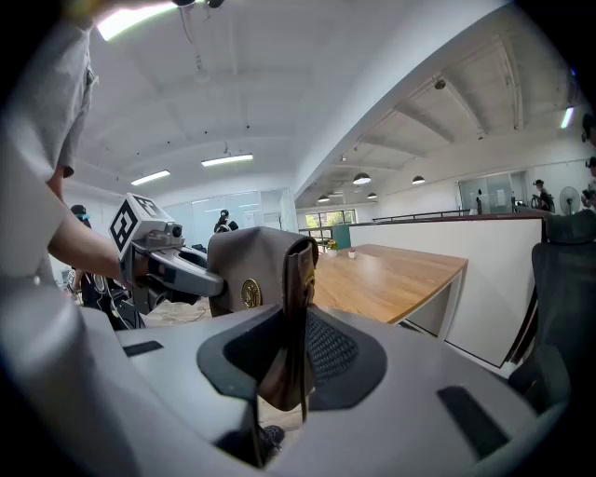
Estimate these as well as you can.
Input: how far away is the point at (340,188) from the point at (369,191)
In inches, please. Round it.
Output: Approximately 60 inches.
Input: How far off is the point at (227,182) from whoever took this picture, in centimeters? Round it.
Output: Estimated at 401 centimeters.
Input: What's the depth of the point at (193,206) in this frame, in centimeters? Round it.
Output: The depth is 387 centimeters.
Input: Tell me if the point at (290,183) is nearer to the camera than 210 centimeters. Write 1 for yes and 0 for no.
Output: 0
